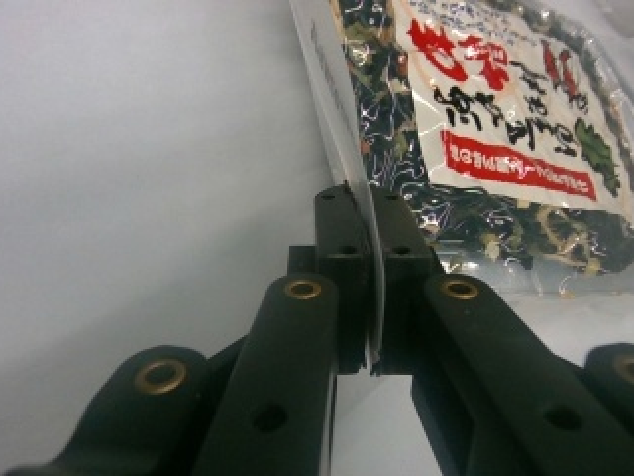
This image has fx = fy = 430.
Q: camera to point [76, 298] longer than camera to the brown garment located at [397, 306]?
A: The camera can't see the brown garment from here.
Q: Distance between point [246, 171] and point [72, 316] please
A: 5.5cm.
